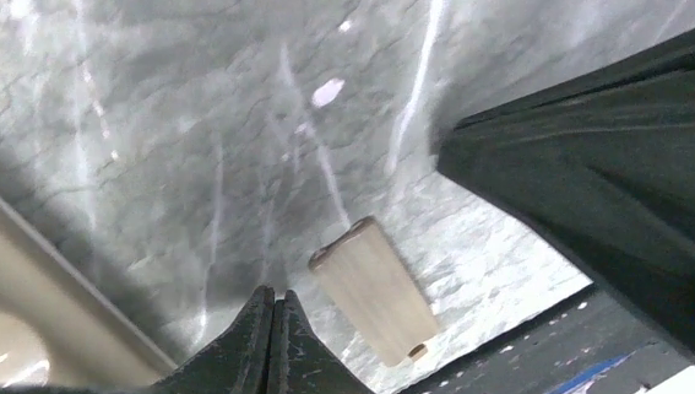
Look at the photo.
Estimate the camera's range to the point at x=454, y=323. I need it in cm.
Approximately 20 cm
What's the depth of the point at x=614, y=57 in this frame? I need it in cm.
Approximately 17 cm
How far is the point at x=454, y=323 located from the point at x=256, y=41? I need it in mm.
Approximately 135 mm
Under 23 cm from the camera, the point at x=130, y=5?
Yep
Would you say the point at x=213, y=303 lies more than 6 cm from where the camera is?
Yep
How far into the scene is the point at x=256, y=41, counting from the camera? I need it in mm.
Approximately 114 mm
